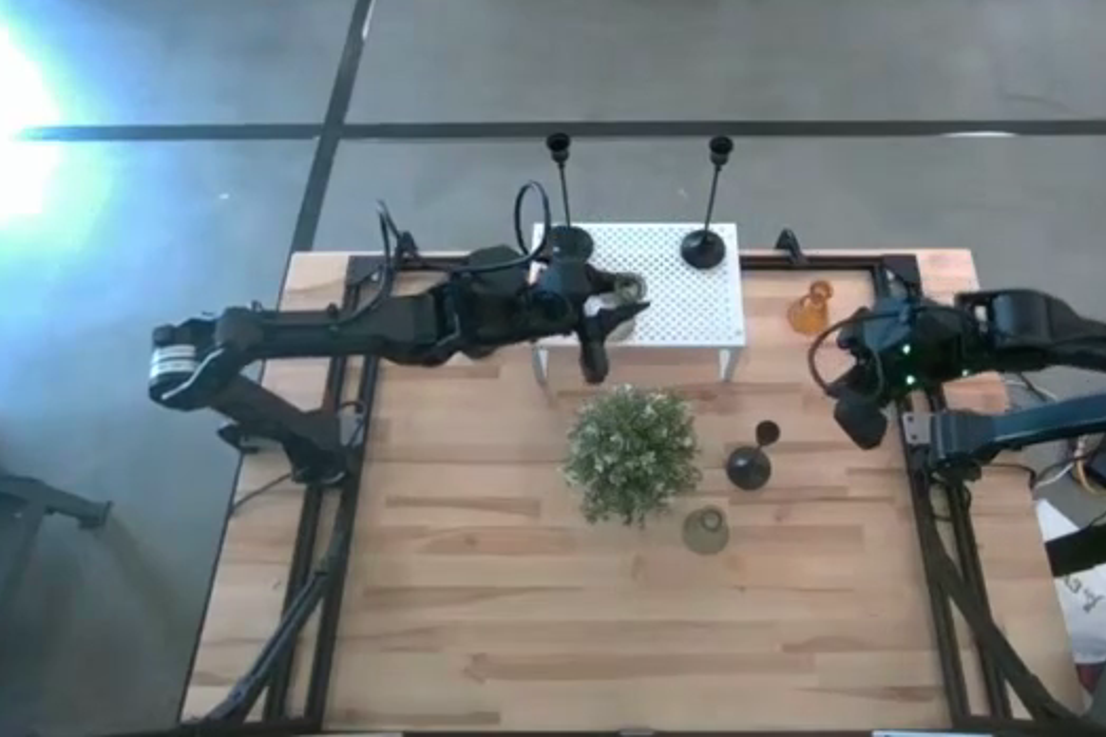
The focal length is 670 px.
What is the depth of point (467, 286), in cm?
65.4
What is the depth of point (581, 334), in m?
0.758
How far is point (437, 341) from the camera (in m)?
0.702
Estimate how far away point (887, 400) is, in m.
0.779
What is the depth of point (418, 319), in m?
0.709
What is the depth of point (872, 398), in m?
0.756
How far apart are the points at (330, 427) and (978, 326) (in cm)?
80.1
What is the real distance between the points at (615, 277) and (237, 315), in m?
0.396
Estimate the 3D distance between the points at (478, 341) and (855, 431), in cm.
42.6
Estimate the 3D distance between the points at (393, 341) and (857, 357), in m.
0.495
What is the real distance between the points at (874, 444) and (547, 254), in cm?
41.2
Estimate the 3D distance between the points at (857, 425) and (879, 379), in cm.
6.8
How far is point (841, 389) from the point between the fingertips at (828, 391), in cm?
3.8
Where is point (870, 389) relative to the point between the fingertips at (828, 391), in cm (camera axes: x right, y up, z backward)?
2.2, 0.7, 8.5
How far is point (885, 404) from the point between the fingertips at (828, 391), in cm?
9.4
